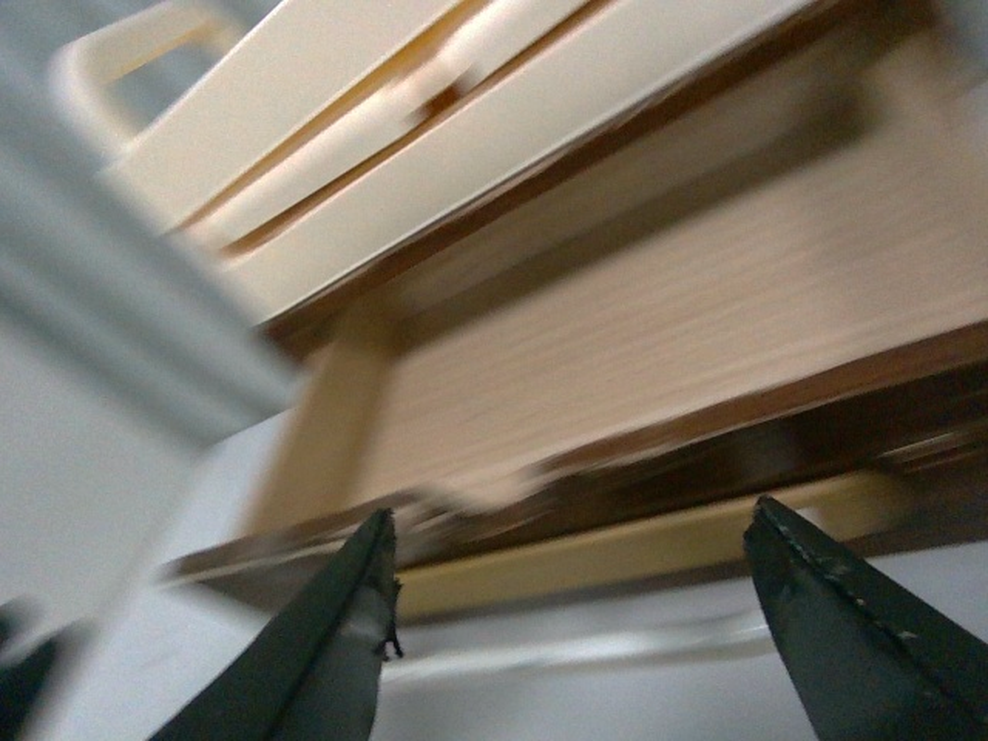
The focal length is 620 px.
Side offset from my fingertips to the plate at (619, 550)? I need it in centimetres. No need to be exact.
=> Right 3 cm
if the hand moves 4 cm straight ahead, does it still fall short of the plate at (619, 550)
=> Yep
